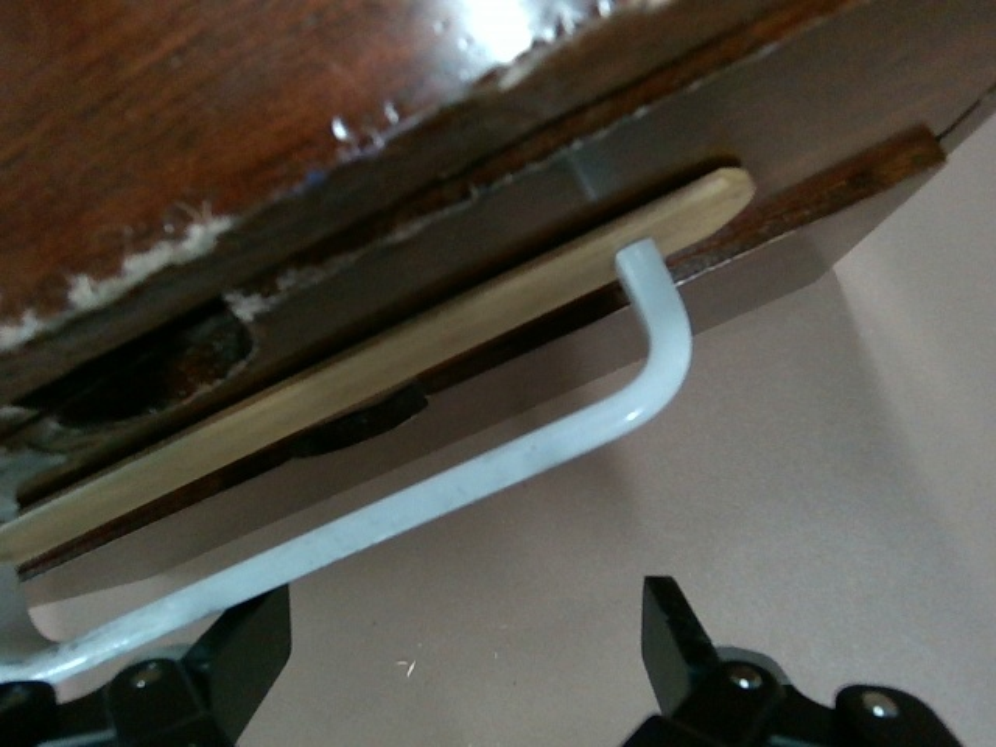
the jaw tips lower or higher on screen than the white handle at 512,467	lower
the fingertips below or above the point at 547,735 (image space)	above
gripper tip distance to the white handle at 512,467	0.069 metres
